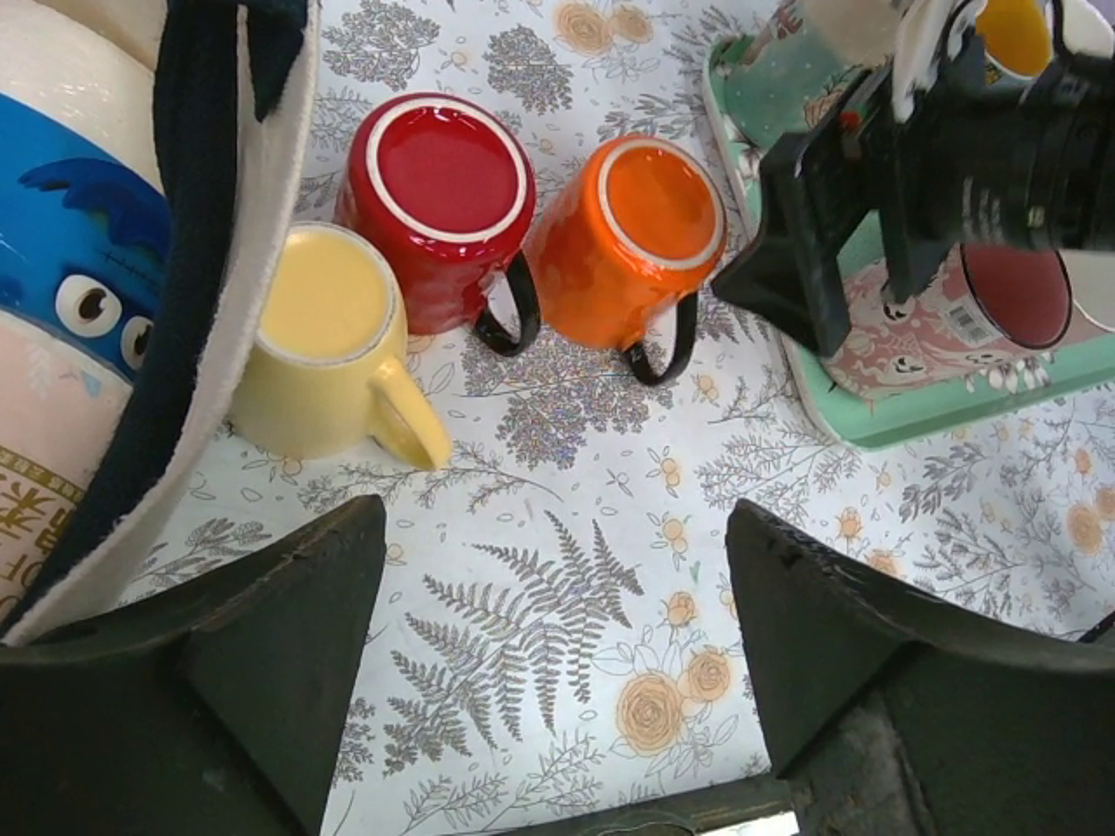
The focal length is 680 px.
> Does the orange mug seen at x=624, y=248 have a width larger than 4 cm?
yes
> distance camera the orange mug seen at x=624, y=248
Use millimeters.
I'd say 317 mm.
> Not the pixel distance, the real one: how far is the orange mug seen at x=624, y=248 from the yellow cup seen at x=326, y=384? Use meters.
They're about 0.151 m apart.
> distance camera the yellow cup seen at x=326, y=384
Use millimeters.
Its depth is about 243 mm.
